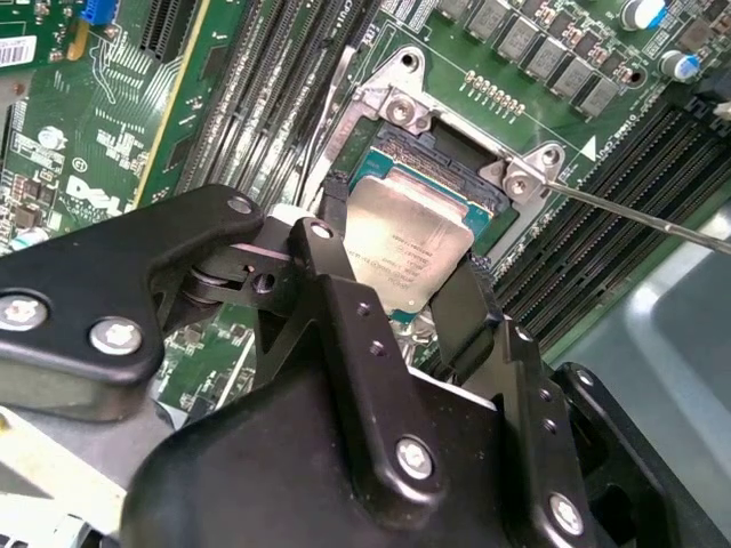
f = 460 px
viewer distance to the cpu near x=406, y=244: 14.6 cm
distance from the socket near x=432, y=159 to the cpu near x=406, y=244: 3.0 cm
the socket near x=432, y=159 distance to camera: 15.0 cm
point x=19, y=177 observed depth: 16.2 cm
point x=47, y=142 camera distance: 15.4 cm
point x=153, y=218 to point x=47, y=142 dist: 10.3 cm
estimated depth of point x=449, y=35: 13.3 cm
